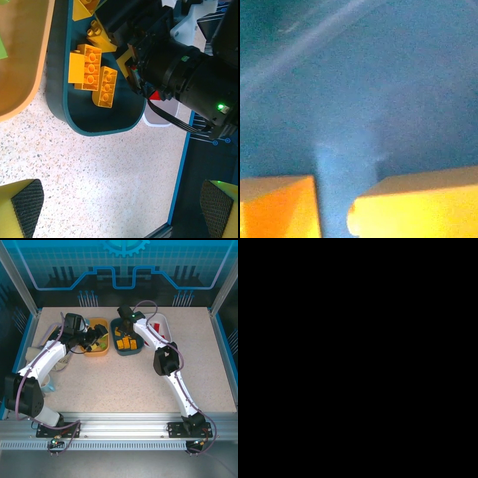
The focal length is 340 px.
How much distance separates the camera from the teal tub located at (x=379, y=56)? 12.3 centimetres
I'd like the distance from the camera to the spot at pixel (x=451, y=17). 11.3 centimetres
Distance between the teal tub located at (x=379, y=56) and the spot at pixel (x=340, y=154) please 3.9 centimetres
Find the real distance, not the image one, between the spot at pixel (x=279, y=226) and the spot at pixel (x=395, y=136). 5.0 centimetres
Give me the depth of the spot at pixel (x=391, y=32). 12.1 centimetres
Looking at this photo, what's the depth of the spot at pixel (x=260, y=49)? 13.8 centimetres
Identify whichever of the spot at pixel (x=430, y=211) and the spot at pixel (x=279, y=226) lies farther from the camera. the spot at pixel (x=279, y=226)
